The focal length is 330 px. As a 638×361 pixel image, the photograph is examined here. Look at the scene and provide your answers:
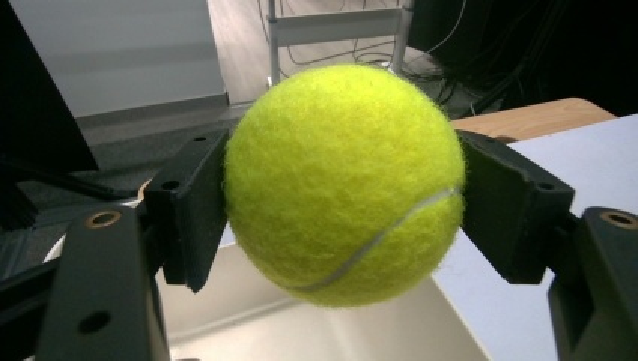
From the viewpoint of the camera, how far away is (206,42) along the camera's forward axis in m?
1.518

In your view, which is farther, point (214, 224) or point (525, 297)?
point (525, 297)

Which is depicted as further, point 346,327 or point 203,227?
point 346,327

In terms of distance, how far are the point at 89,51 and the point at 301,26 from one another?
0.972m

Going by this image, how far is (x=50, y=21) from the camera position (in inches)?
49.34

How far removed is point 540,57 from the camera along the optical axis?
1.387 m

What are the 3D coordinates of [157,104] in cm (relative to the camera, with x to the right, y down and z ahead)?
(-81.1, -38.2, 163.3)

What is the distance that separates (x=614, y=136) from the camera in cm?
51.3

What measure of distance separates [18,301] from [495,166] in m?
0.113

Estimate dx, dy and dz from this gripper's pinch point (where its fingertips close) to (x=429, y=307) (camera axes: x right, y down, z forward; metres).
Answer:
(0.052, 0.070, 0.060)

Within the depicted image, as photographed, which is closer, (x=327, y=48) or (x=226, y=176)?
(x=226, y=176)

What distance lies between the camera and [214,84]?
167.6cm

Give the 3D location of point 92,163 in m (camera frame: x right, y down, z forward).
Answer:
(-0.858, -0.066, 1.230)

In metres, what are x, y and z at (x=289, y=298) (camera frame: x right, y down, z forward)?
(-0.027, 0.109, 0.300)

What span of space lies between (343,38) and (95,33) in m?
1.192

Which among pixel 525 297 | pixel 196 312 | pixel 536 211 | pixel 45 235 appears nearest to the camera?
pixel 536 211

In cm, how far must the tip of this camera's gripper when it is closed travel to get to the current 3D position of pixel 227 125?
165.3

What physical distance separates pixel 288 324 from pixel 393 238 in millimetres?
239

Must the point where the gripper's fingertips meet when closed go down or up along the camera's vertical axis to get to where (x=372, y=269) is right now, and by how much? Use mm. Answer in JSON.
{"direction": "down", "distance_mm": 27}

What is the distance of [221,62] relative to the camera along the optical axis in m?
2.194

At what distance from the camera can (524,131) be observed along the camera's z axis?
55.2 centimetres

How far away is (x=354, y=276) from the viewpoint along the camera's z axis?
8.2 centimetres

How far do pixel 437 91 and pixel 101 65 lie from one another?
1.766m

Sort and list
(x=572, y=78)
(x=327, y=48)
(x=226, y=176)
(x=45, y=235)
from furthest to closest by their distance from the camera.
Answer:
1. (x=327, y=48)
2. (x=572, y=78)
3. (x=45, y=235)
4. (x=226, y=176)

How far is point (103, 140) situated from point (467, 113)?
1.855 meters

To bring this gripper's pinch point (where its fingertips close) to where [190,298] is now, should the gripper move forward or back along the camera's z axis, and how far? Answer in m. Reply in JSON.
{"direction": "forward", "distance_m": 0.156}

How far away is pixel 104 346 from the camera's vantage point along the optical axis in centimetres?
4.6
